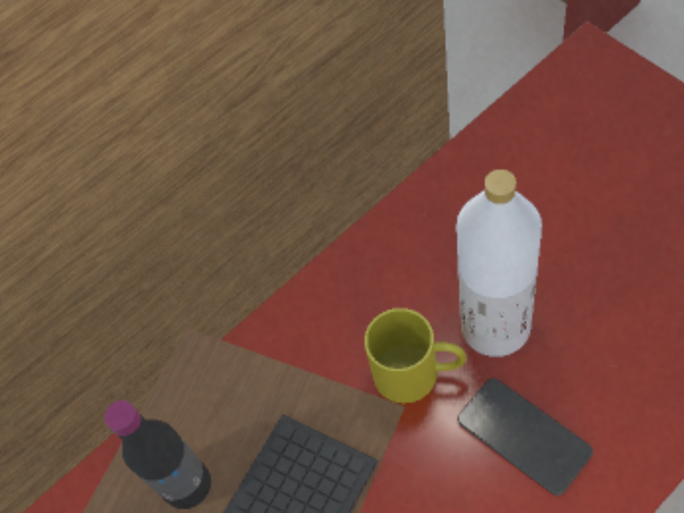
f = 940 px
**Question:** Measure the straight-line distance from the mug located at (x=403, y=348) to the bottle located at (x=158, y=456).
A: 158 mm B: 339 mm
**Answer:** B

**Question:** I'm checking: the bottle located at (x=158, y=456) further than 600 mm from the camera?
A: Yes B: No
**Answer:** A

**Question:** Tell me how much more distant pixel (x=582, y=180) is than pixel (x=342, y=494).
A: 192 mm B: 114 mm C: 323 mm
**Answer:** A

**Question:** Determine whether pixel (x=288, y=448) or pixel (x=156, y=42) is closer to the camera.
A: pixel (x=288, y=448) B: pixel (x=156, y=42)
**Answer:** A

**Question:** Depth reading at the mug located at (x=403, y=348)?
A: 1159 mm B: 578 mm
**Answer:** A

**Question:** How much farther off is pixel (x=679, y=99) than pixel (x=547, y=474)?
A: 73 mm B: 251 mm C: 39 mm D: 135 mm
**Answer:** B

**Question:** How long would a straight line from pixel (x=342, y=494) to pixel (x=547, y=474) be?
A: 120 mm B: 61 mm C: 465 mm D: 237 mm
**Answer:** D

